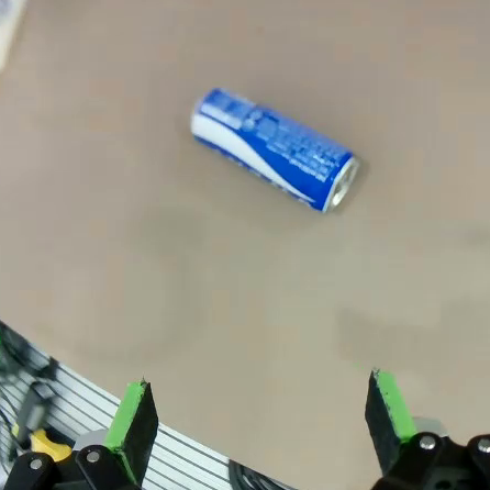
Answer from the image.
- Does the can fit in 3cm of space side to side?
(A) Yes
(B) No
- (B) No
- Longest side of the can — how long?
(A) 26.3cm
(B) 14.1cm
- (B) 14.1cm
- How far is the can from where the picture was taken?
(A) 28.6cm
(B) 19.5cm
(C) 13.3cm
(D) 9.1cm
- (A) 28.6cm
